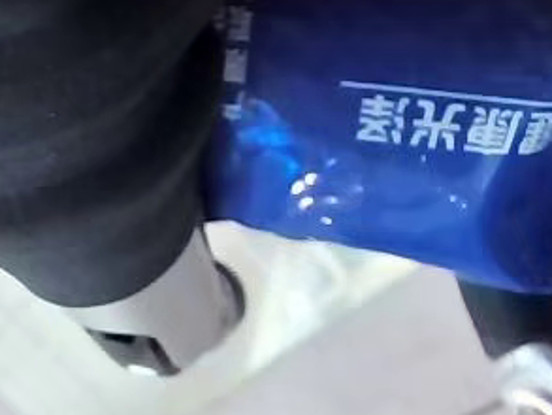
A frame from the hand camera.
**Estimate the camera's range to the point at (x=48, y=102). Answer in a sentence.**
The camera is separated from the point at (x=48, y=102) by 5.9 cm.

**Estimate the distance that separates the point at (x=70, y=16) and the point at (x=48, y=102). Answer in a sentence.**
In the real scene, the point at (x=70, y=16) and the point at (x=48, y=102) are separated by 1.0 cm, point to point.

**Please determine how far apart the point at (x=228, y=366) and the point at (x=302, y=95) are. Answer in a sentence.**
The Euclidean distance from the point at (x=228, y=366) to the point at (x=302, y=95) measures 65.8 cm.

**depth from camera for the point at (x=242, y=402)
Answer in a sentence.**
The distance from the camera to the point at (x=242, y=402) comes out to 72.0 cm.

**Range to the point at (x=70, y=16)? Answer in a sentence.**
Along the camera's viewing axis, the point at (x=70, y=16) is 5.5 cm out.

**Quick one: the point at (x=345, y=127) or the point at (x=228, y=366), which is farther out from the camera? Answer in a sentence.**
Comparing the point at (x=345, y=127) and the point at (x=228, y=366), the more distant object is the point at (x=228, y=366).

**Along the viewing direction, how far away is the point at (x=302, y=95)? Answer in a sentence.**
The camera is separated from the point at (x=302, y=95) by 8.1 cm.

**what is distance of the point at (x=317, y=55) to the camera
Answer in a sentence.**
The photo places the point at (x=317, y=55) at a depth of 7.8 cm.

